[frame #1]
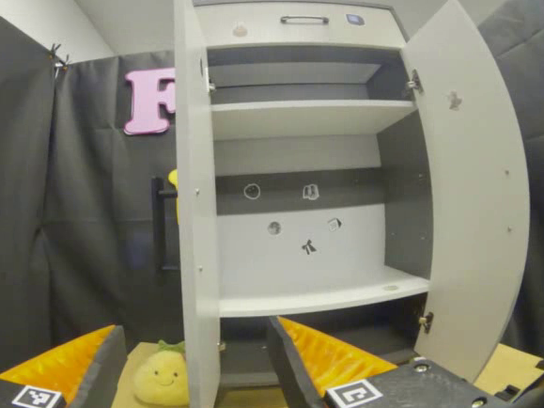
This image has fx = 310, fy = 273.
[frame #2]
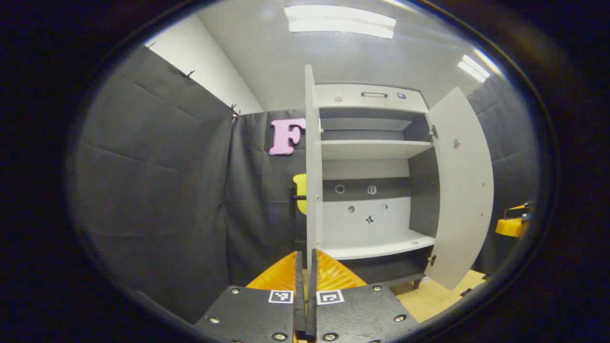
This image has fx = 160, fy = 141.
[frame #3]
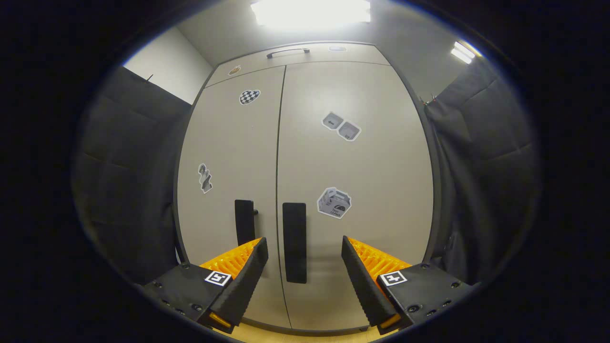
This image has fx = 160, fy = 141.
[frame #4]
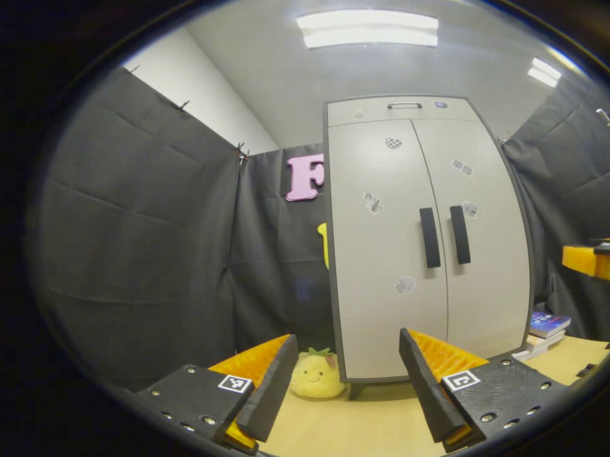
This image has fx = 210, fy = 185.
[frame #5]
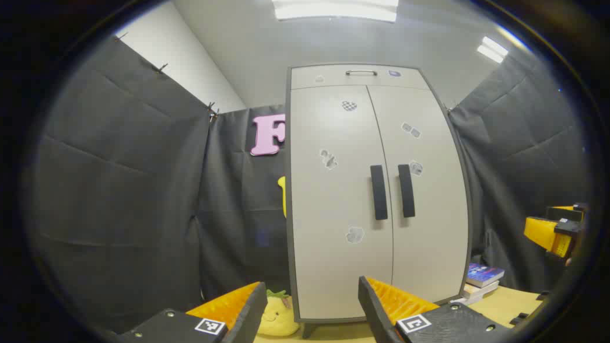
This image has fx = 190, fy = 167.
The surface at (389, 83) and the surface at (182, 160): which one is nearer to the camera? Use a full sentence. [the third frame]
Out of the surface at (389, 83) and the surface at (182, 160), closest to the camera is the surface at (389, 83).

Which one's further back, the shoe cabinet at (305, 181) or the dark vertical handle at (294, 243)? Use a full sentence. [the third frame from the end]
In terms of distance to the camera, between the shoe cabinet at (305, 181) and the dark vertical handle at (294, 243) the larger belongs to the shoe cabinet.

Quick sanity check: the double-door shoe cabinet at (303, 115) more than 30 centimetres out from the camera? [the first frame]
Yes.

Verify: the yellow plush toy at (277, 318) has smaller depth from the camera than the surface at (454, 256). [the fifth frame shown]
No.

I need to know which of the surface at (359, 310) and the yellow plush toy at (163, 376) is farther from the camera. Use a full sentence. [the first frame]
When the surface at (359, 310) and the yellow plush toy at (163, 376) are compared by camera distance, the farther is the surface at (359, 310).

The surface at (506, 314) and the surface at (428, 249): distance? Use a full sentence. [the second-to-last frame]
The actual distance between the surface at (506, 314) and the surface at (428, 249) is close to 31.3 centimetres.

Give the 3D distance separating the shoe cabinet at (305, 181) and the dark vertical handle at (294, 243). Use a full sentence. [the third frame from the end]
The actual distance between the shoe cabinet at (305, 181) and the dark vertical handle at (294, 243) is close to 10.0 centimetres.

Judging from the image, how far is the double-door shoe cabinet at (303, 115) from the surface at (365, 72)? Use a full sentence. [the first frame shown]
Between the double-door shoe cabinet at (303, 115) and the surface at (365, 72), the distance is 33.6 centimetres.

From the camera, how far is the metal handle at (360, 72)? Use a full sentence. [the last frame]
Relative to the camera, the metal handle at (360, 72) sits at a depth of 60.3 centimetres.

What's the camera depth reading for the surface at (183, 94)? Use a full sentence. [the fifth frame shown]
Relative to the camera, the surface at (183, 94) sits at a depth of 96.3 centimetres.

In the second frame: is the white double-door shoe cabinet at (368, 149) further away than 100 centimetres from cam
No.

